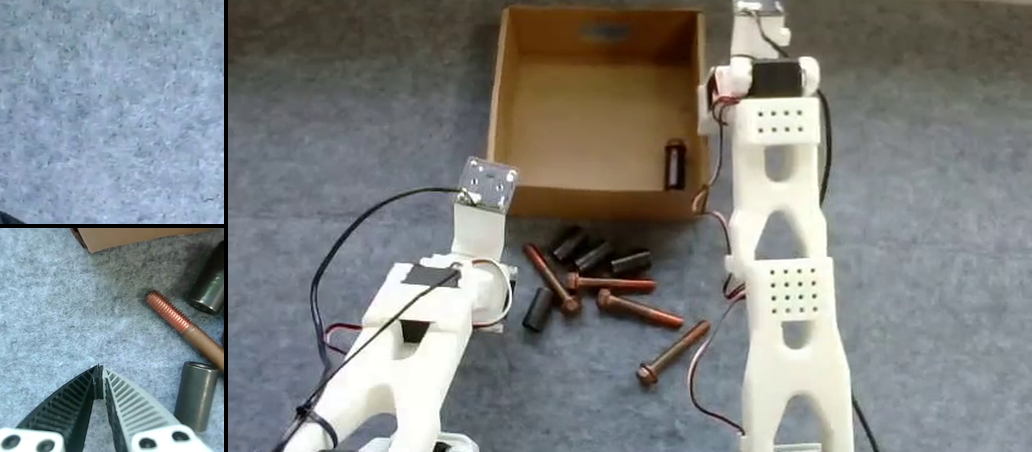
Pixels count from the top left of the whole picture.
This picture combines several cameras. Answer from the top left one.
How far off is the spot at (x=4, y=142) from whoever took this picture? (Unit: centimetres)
Around 16.3 cm

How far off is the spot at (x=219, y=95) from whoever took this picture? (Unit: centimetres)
Around 17.4 cm

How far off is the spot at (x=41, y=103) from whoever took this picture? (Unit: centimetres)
Around 16.4 cm

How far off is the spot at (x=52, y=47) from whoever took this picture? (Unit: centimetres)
Around 16.5 cm

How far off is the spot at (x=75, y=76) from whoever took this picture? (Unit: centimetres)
Around 16.7 cm

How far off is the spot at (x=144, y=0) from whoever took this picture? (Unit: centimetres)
Around 17.2 cm

